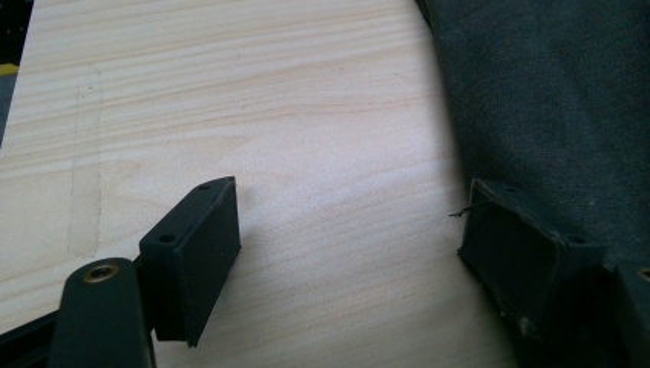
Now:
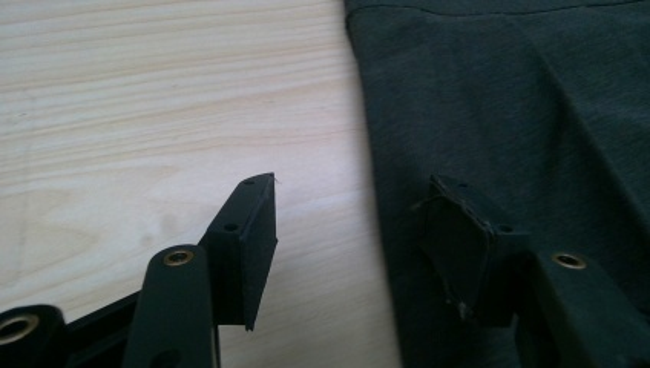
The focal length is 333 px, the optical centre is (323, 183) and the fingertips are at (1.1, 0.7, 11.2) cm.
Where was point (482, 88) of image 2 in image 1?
[576, 44]
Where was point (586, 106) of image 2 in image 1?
out of view
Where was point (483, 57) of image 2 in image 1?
[577, 11]
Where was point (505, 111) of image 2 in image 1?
[606, 69]
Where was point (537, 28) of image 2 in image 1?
out of view
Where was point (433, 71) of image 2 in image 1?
[520, 26]
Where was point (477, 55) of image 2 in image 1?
[570, 9]
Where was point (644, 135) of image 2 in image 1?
out of view
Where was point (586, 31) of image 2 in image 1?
out of view
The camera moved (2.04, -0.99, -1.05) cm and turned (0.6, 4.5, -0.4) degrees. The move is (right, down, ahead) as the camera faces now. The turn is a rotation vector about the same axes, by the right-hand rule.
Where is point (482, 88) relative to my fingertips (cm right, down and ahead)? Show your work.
In image 1: (576, 44)
Lens distortion: small
With the camera's turn undone = (576, 44) rotated by (-0.6, -4.5, 0.4) degrees = (537, 57)
Shift in x = 537 − 482 = 55 px
Pixels from centre = 537 − 323 = 214 px
Depth = (focal length × move right − pixels from centre × move ahead) ÷ shift = (333 × 2.04 − 214 × (-1.05)) ÷ 55 = (679.32 − (-224.7)) ÷ 55 = 904.02 ÷ 55 = 16.4 cm
Right of the camera = (x − centre x) × depth ÷ focal length = (482 − 323) × 16.4 ÷ 333 = 7.8 cm
Down from the camera = (y − centre y) × depth ÷ focal length = (88 − 183) × 16.4 ÷ 333 = -4.7 cm
From the fingertips = (right, down, depth) − fingertips = (7.8, -4.7, 16.4) − (1.1, 0.7, 11.2) = (6.7, -5.4, 5.2) cm
Would the fingertips close on that exact spot? no
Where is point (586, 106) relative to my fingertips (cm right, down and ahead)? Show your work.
In image 1: out of view, so can't triangulate
Depth ≈ 14.2 cm
Right of the camera ≈ 11.4 cm
Down from the camera ≈ -3.3 cm
From the fingertips = (right, down, depth) − fingertips = (11.4, -3.3, 14.2) − (1.1, 0.7, 11.2) = (10.3, -4.0, 3.0) cm
Would the fingertips close on that exact spot? no
